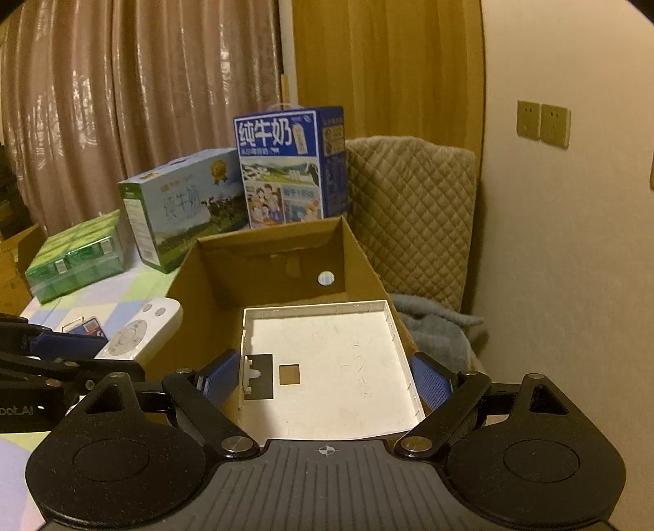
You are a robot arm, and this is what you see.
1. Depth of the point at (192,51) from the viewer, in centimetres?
106.2 centimetres
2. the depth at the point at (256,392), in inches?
5.2 inches
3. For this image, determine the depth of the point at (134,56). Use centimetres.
98.1 centimetres
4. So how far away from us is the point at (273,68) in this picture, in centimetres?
117.5 centimetres
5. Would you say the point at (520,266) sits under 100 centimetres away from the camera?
yes
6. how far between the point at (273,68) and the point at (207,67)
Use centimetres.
33.4 centimetres
